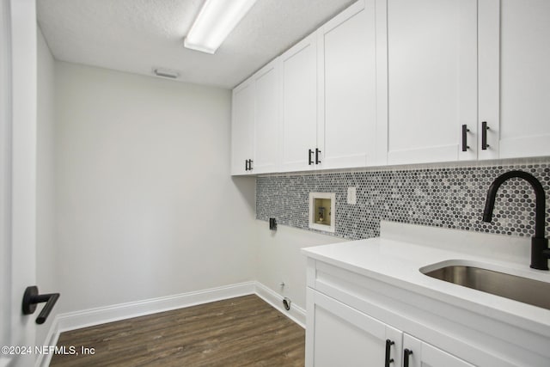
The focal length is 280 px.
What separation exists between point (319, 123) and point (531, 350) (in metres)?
1.52

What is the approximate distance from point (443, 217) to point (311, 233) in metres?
1.18

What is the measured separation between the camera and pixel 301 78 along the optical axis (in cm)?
212

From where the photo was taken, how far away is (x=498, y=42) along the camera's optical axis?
41.4 inches

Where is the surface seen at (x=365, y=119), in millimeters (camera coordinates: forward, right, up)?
(1599, 515, 366)

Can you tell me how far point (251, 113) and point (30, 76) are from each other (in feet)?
7.00

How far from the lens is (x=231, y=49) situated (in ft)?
7.66

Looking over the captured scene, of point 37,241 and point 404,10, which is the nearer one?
point 404,10

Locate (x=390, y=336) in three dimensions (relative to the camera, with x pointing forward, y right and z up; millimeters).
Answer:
(1054, 433, -573)

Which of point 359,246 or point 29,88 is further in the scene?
point 359,246

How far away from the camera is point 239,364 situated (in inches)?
79.6

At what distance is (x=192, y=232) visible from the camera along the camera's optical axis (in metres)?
3.12

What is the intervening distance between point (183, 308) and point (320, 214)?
1798mm

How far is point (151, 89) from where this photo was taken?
115 inches

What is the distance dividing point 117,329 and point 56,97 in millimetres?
2160

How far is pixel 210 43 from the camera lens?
7.16 ft

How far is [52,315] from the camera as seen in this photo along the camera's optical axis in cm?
238

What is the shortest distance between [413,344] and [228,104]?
2.99 meters

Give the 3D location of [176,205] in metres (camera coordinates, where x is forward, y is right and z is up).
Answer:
(3.04, -1.06, -0.24)

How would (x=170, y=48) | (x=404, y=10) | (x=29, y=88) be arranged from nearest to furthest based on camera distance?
1. (x=29, y=88)
2. (x=404, y=10)
3. (x=170, y=48)

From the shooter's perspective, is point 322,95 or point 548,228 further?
point 322,95

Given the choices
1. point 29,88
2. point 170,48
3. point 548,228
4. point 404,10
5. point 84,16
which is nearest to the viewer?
point 29,88

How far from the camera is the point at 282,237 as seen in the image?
2951 mm
